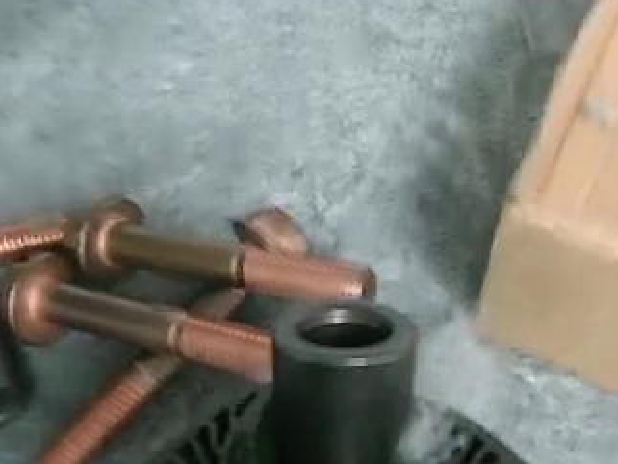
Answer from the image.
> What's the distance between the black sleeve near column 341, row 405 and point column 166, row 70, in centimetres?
About 14.8 cm, straight-line.
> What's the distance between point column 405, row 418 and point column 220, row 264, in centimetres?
About 7.8 cm, straight-line.
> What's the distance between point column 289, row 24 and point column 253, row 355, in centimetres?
About 10.7 cm, straight-line.
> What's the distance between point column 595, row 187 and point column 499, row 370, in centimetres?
About 5.4 cm, straight-line.
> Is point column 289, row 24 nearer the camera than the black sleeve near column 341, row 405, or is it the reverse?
The black sleeve near column 341, row 405, by the look of it.
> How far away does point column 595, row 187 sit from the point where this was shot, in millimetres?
I'd say 206 mm.
